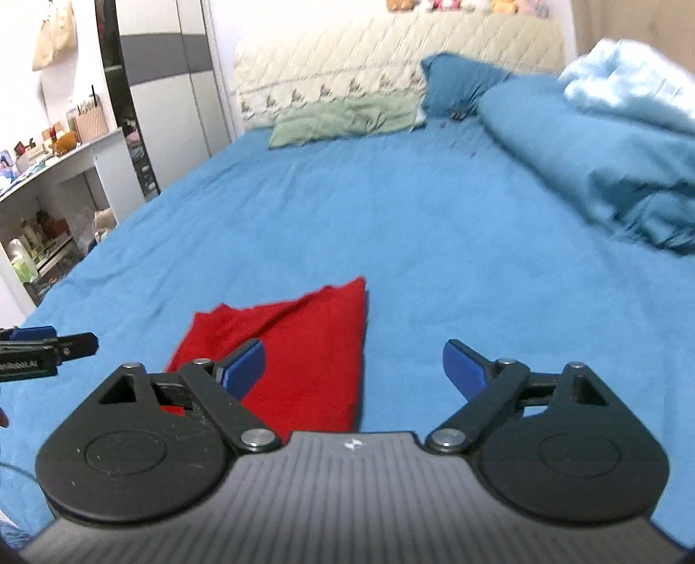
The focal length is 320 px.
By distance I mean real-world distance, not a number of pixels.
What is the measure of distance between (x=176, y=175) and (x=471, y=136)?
129.7 cm

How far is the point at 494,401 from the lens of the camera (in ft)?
0.224

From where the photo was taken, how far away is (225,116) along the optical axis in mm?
1669

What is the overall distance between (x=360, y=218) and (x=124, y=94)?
1101mm

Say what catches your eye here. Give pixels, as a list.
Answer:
- garment (304,347)

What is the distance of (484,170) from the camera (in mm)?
805

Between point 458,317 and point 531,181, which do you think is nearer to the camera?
point 458,317

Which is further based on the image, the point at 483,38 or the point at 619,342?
the point at 483,38

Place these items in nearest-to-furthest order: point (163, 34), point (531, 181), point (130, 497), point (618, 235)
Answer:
point (130, 497), point (618, 235), point (531, 181), point (163, 34)

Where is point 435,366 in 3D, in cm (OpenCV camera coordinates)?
(8.6, 9.5, 31.9)

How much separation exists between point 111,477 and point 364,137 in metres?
1.391

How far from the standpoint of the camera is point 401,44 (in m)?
1.306

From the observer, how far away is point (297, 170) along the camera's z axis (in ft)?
3.368

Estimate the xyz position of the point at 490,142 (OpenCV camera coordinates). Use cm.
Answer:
(50.5, -48.6, 104.0)

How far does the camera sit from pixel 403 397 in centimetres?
29.3

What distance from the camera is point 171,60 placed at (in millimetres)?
1127

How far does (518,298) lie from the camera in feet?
1.262

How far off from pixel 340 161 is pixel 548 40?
1384 millimetres
